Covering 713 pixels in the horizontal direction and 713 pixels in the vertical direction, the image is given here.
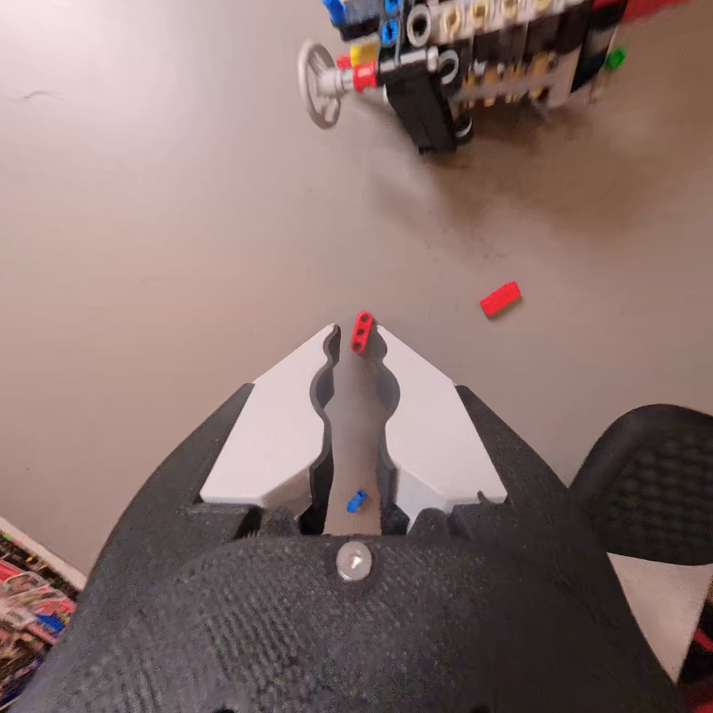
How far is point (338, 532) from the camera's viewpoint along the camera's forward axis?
0.706 feet

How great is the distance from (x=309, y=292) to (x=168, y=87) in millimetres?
104

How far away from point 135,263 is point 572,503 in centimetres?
19.1

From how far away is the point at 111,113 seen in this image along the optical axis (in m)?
0.128

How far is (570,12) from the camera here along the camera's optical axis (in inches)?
3.44

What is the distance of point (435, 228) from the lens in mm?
162

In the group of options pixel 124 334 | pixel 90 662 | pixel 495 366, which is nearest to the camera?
pixel 90 662

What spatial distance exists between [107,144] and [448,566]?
19.7 cm

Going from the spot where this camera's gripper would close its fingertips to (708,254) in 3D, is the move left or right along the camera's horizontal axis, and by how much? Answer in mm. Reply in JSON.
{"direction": "right", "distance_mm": 222}

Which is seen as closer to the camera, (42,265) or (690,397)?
(42,265)

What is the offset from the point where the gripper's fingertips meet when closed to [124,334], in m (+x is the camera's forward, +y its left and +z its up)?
(0.003, 0.121, -0.003)

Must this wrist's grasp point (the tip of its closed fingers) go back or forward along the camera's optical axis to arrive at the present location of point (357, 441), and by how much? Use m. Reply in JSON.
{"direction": "forward", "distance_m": 0.042}

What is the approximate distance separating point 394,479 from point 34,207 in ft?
0.630

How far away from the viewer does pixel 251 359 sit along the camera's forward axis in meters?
0.169

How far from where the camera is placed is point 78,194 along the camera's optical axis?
0.444ft

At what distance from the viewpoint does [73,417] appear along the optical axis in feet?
0.541

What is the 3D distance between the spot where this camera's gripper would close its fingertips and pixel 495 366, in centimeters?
10.0

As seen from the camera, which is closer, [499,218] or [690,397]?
[499,218]

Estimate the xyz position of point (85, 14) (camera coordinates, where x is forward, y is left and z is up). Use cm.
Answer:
(11.8, 10.7, 13.5)

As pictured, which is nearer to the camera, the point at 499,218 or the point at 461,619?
the point at 461,619

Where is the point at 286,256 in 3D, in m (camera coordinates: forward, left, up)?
(0.156, 0.037, 0.052)

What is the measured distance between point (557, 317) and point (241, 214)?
0.193 m

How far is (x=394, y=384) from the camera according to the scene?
0.097 m

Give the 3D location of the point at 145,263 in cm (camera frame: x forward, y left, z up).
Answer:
(14.7, 10.4, 4.6)

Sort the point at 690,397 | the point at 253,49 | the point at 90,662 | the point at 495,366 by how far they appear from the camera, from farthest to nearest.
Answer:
the point at 690,397, the point at 495,366, the point at 253,49, the point at 90,662

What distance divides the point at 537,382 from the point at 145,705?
0.221m

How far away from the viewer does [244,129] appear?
0.137m
